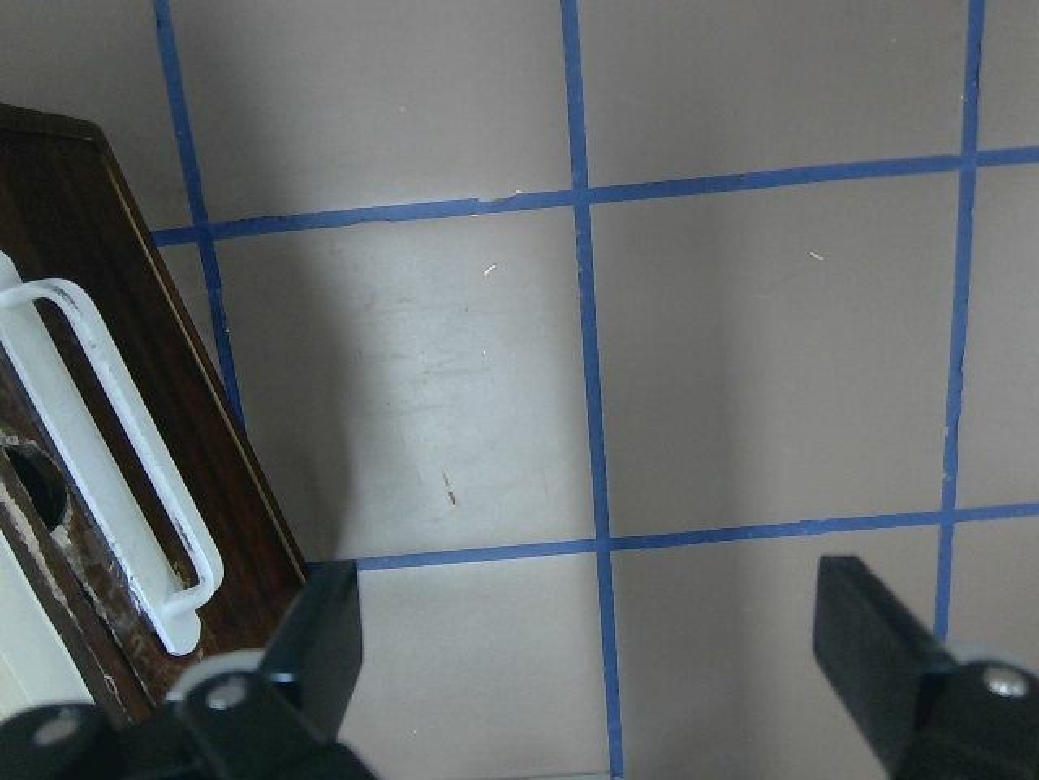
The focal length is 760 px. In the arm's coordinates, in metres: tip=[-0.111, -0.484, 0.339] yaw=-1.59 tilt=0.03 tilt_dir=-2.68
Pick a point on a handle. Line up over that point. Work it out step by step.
Handle: pixel (164, 600)
Going straight down, the gripper lands at: (553, 324)
Error right in the picture ≈ -0.185 m
Error up in the picture ≈ -0.102 m
Picture right, in the arm's axes = (cos(yaw), sin(yaw)) = (cos(-1.59), sin(-1.59)) = (-0.019, -1.000)
Picture up, in the arm's axes = (-sin(yaw), cos(yaw)) = (1.000, -0.019)
Move = error right × picture right + error up × picture up = -0.185 × (-0.019, -1.000) + (-0.102) × (1.000, -0.019) = (-0.098, 0.187) m
Target = tip + move = (-0.111, -0.484) + (-0.098, 0.187) = (-0.209, -0.297) m
Distance to move = √((-0.098)² + 0.187²) = 0.211 m
Lined up to begin with (within 0.02 m)? 0.211 ≥ 0.02, so no
